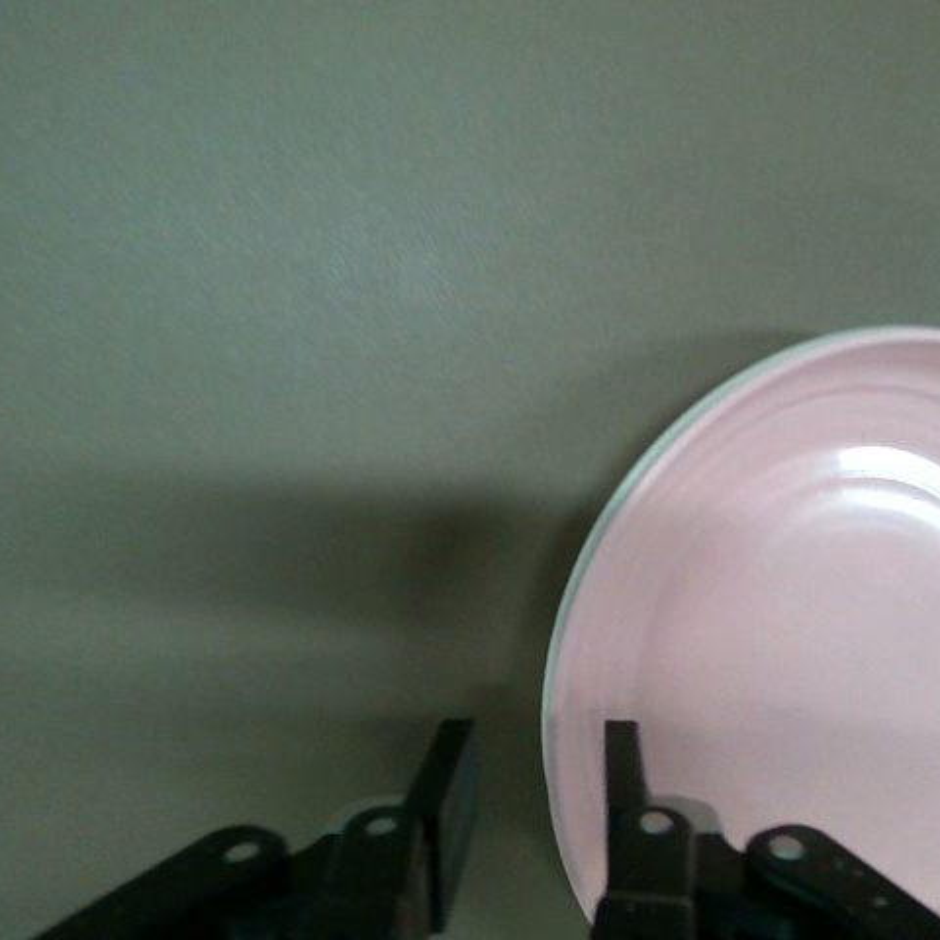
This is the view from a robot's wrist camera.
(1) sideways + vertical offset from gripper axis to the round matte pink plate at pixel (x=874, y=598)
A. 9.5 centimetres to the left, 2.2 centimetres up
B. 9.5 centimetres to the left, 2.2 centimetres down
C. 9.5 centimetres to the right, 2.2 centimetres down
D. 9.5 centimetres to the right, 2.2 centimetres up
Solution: D. 9.5 centimetres to the right, 2.2 centimetres up
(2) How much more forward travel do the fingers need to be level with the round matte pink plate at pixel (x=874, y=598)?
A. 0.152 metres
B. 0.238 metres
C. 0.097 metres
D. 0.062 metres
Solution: D. 0.062 metres
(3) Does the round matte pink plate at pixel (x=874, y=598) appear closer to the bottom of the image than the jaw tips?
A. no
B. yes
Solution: A. no
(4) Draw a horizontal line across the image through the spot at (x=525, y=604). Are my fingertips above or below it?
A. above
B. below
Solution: B. below
